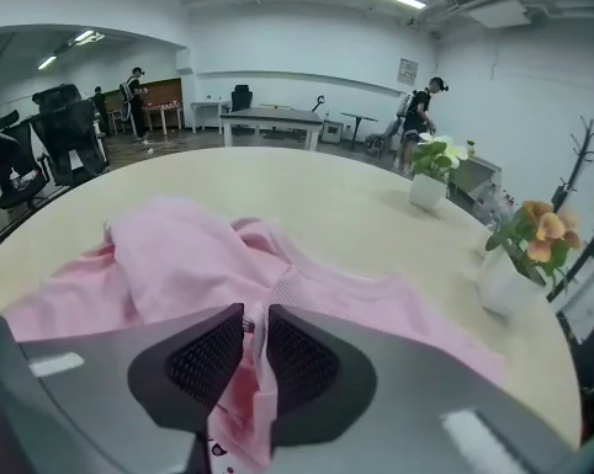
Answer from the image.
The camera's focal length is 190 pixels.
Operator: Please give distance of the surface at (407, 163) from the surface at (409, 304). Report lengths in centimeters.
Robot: 344.1 cm
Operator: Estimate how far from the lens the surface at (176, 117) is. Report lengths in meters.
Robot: 3.690 m
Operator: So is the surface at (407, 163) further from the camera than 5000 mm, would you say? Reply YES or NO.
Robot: NO
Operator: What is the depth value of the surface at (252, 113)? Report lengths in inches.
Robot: 51.0 in
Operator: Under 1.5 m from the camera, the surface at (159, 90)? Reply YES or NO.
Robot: NO
